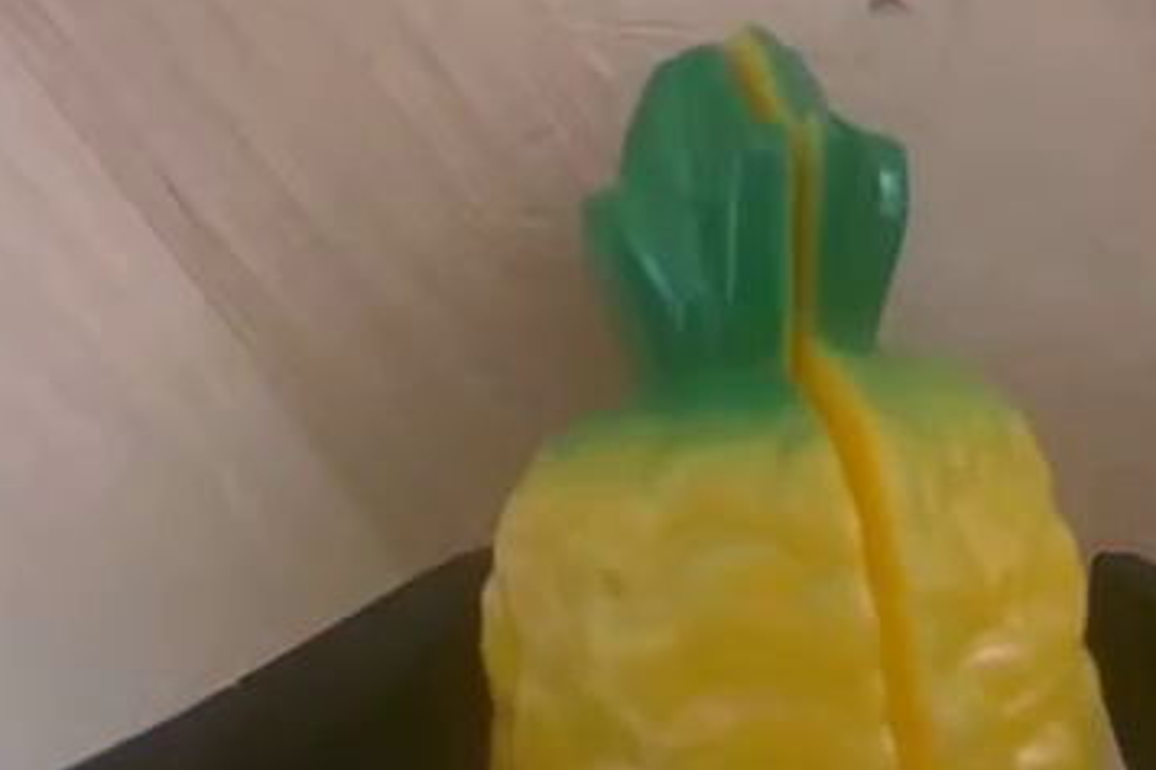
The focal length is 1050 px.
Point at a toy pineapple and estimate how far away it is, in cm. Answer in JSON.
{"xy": [800, 732], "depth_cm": 7.3}
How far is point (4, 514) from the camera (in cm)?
10.3
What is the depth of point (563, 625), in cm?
7.7
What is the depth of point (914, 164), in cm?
10.1
